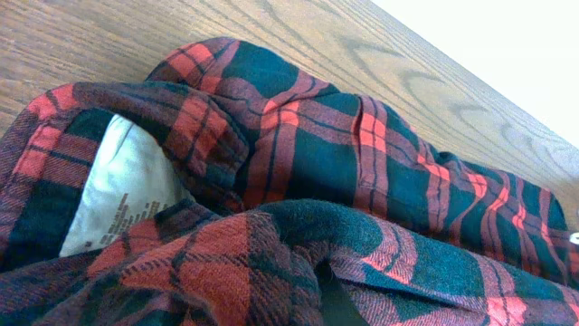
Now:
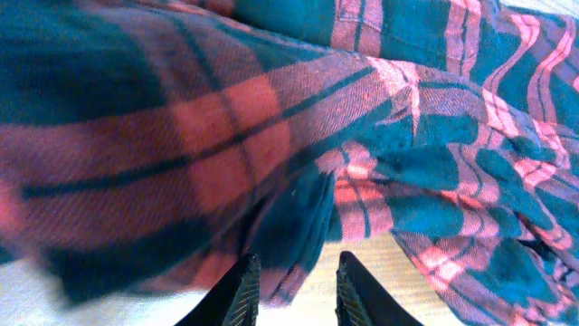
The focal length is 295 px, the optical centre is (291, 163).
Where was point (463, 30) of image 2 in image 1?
[438, 191]
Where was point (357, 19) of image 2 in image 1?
[372, 187]
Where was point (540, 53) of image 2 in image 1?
[488, 201]
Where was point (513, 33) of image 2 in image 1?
[470, 192]
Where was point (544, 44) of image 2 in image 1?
[490, 196]
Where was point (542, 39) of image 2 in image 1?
[488, 192]
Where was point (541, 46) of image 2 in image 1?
[488, 197]
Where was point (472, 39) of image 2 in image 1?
[444, 198]
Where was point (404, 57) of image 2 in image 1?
[402, 213]
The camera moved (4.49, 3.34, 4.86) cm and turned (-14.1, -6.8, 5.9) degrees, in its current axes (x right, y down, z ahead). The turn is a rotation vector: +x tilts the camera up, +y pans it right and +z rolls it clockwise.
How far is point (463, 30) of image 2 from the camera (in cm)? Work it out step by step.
In image 1: (438, 191)
Lens distortion: small
Without the rotation = (438, 191) rotated by (14.1, 6.8, -5.9) degrees = (486, 99)
Parallax in y = 99 - 30 = 69 px
Pixels from centre = 99 - 163 = -64 px
Depth = (focal length * move down - pixels from centre * move ahead) / parallax = (295 * 3.34 - (-64) * 4.86) / 69 = (985.3 - (-311.04)) / 69 = 1296.34 / 69 = 18.8 cm
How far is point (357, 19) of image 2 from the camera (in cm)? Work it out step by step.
In image 1: (372, 187)
Lens distortion: small
Without the rotation = (372, 187) rotated by (14.1, 6.8, -5.9) degrees = (411, 103)
Parallax in y = 103 - 19 = 84 px
Pixels from centre = 103 - 163 = -60 px
Depth = (focal length * move down - pixels from centre * move ahead) / parallax = (295 * 3.34 - (-60) * 4.86) / 84 = (985.3 - (-291.6)) / 84 = 1276.9 / 84 = 15.2 cm
